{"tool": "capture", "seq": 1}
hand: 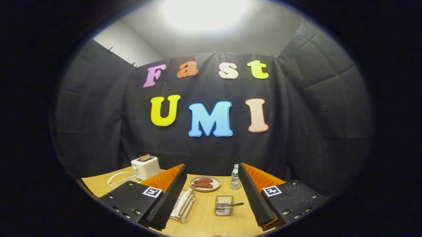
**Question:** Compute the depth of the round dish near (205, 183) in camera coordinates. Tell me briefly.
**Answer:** 565 millimetres from the camera.

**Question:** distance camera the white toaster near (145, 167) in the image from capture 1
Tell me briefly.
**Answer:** Estimated at 537 millimetres.

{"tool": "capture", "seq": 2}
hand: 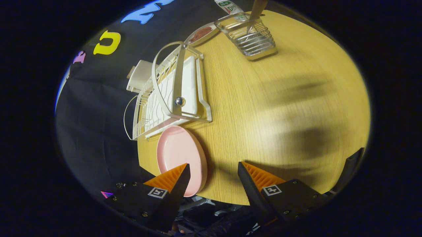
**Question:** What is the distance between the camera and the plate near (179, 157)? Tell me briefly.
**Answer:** About 233 millimetres.

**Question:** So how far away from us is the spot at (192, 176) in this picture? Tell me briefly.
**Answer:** It's about 197 millimetres away.

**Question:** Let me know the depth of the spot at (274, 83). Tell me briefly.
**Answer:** It's roughly 134 millimetres from the lens.

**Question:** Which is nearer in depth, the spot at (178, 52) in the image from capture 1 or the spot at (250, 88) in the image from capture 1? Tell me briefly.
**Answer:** The closer one is the spot at (250, 88) in the image from capture 1.

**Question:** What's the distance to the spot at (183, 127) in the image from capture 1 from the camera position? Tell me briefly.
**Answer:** 838 millimetres from the camera.

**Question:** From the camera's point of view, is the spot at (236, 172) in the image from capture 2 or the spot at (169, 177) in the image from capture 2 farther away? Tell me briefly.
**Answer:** The more distant is the spot at (236, 172) in the image from capture 2.

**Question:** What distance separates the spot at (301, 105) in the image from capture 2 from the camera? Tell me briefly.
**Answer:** Around 105 millimetres.

